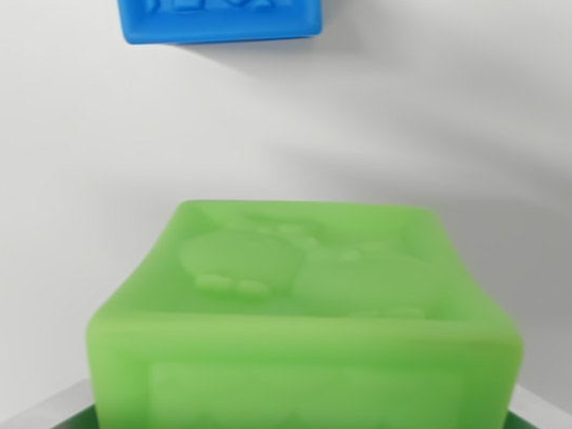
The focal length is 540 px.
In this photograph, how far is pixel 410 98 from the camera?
0.654 feet

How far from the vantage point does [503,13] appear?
0.620 feet

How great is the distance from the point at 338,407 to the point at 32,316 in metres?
0.194

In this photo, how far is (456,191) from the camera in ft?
0.687

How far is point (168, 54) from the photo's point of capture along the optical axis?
0.199 m

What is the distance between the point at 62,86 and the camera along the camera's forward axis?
20.4 cm

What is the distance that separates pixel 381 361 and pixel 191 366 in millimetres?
25

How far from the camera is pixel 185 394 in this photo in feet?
0.247

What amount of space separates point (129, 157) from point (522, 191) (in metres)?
0.153

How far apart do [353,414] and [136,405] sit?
3.0 centimetres

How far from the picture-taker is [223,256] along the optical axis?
0.086 metres

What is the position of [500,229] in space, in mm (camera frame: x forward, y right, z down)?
(213, 86, 6)

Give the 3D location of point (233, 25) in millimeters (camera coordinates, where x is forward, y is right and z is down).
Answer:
(147, -14, -51)

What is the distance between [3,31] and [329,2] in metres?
0.117

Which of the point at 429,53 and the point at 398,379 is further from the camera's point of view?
the point at 429,53

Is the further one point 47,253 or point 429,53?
point 47,253

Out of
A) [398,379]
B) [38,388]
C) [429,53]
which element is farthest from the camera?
[38,388]

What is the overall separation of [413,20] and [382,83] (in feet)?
0.079

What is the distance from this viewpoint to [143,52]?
199mm

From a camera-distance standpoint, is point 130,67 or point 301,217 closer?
point 301,217

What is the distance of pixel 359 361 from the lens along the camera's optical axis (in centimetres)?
7.1

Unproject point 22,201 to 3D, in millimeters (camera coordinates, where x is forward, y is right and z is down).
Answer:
(218, -103, -5)

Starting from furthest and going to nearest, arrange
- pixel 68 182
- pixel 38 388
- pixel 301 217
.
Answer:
pixel 38 388 → pixel 68 182 → pixel 301 217
